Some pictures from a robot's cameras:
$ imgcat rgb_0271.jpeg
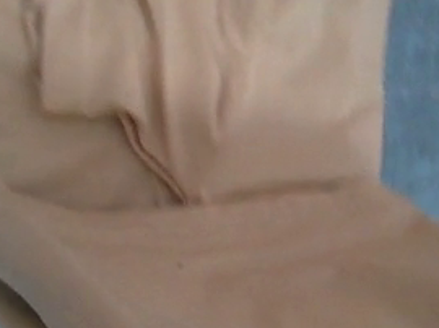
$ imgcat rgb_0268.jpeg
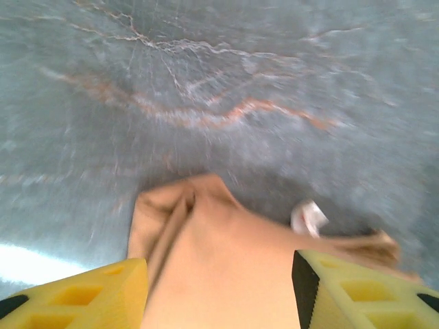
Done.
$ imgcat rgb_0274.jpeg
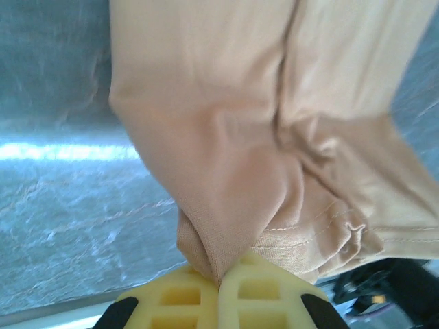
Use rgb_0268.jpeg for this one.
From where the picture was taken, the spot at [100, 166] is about 13.6 centimetres away.
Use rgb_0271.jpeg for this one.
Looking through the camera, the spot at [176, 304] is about 22.4 centimetres away.
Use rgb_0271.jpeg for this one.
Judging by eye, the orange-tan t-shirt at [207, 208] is 27.8 centimetres from the camera.
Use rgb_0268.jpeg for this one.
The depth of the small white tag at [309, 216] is 19.1 centimetres.
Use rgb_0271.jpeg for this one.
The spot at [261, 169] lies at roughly 29.9 centimetres from the camera.
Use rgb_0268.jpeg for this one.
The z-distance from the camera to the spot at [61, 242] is 13.8 centimetres.
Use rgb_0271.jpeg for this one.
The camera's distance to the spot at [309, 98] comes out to 32.3 centimetres.
